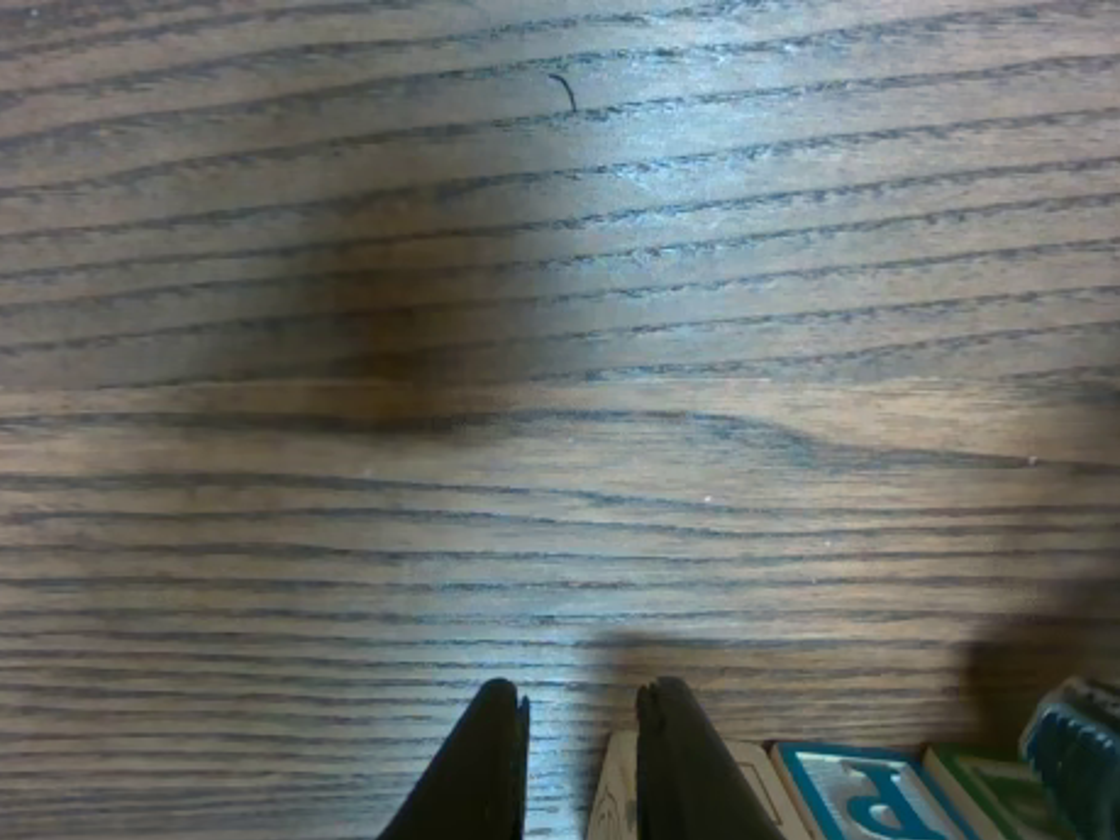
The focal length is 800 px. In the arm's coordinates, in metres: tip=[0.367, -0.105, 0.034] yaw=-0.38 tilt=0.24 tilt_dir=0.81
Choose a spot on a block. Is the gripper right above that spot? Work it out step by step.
Block: at (891, 831)
Spot straight below the gripper: (545, 584)
Gap right in the picture ≈ 0.055 m
Gap up in the picture ≈ -0.035 m
Picture right, in the arm's axes = (cos(yaw), sin(yaw)) = (cos(-0.38), sin(-0.38)) = (0.929, -0.371)
Picture up, in the arm's axes = (-sin(yaw), cos(yaw)) = (0.371, 0.929)
Move = gap right × picture right + gap up × picture up = 0.055 × (0.929, -0.371) + (-0.035) × (0.371, 0.929) = (0.038, -0.053) m
Target = tip + move = (0.367, -0.105) + (0.038, -0.053) = (0.405, -0.158) m
Length of the move = √(0.038² + (-0.053)²) = 0.065 m
Lined up (within 0.02 m)? 0.065 ≥ 0.02, so no
